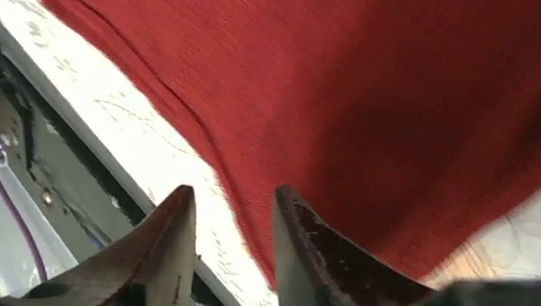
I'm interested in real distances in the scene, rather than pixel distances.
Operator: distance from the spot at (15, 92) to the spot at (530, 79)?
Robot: 13.6 inches.
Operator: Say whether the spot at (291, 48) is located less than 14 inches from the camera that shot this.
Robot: Yes.
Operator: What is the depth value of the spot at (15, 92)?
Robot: 14.1 inches.
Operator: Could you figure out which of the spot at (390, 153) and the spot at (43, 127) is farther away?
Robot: The spot at (43, 127).
